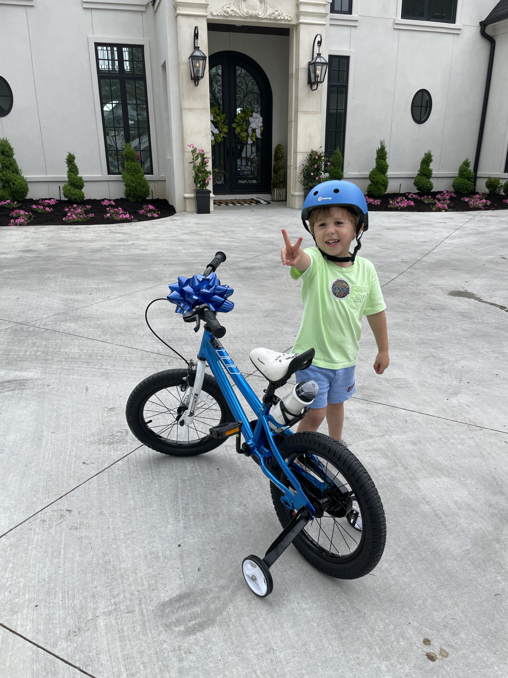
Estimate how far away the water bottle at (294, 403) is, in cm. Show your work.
Opposite edges: (276, 421), (317, 383)
Physical size ≈ 20.4 cm
Size in the image = sqrt((317 - 276)^2 + (421 - 383)^2) = 56 px
Focal length ≈ 490 px
Distance from the camera = focal length * physical size / size in the image = 490 * 20.4 / 56 = 178.5 cm
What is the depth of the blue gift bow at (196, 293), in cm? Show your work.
Opposite edges: (168, 294), (233, 293)
Physical size ≈ 28.1 cm
Size in the image = sqrt((233 - 168)^2 + (294 - 293)^2) = 65 px
Distance from the camera = focal length * physical size / size in the image = 490 * 28.1 / 65 = 211.8 cm
